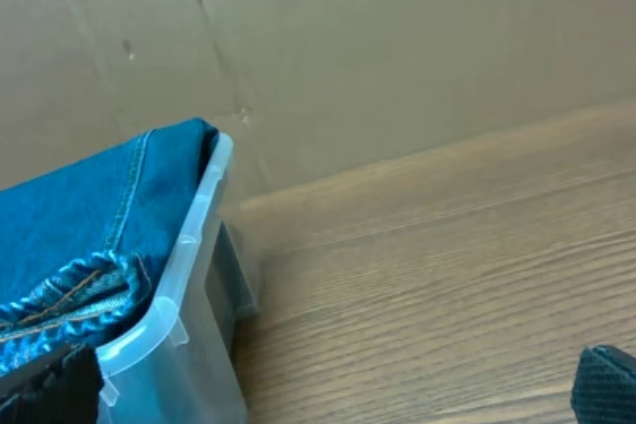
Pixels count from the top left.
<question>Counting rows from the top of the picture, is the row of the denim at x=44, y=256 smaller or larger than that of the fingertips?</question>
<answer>smaller</answer>
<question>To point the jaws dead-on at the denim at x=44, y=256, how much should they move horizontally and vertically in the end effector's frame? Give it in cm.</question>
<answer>18.8 cm left, 10.6 cm down</answer>
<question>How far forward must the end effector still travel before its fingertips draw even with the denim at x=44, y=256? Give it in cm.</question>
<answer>around 20.4 cm</answer>
